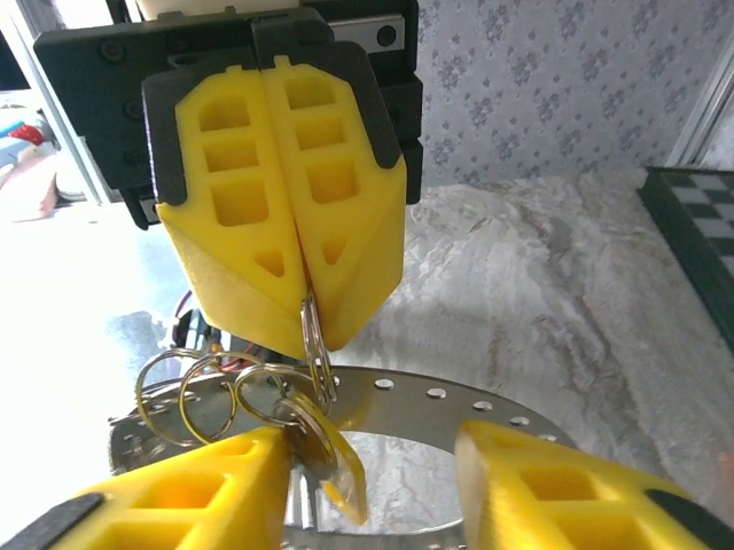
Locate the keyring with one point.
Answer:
[312, 332]

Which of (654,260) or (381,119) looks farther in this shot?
(654,260)

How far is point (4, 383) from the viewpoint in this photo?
1.491 ft

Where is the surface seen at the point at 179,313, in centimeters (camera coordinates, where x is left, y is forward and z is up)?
(22.2, 52.4, -4.4)

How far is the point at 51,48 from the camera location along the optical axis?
0.106 meters

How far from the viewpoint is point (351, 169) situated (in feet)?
0.308

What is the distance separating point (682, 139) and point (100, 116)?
3.185 ft

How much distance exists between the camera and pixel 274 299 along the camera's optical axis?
81 millimetres

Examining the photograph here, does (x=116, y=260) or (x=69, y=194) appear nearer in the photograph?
(x=116, y=260)

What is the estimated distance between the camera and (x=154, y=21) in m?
0.116

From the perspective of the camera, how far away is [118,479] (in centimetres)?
6.9

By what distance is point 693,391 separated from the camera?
44.0 centimetres

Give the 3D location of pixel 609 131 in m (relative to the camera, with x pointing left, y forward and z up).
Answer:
(-0.424, 0.781, 0.254)

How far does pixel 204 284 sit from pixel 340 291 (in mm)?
29

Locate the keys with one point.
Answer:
(329, 457)

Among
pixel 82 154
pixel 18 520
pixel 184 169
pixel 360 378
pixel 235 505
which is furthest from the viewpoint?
pixel 82 154

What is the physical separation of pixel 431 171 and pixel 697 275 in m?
0.416

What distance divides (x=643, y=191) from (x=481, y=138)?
0.268 m

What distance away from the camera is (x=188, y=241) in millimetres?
84
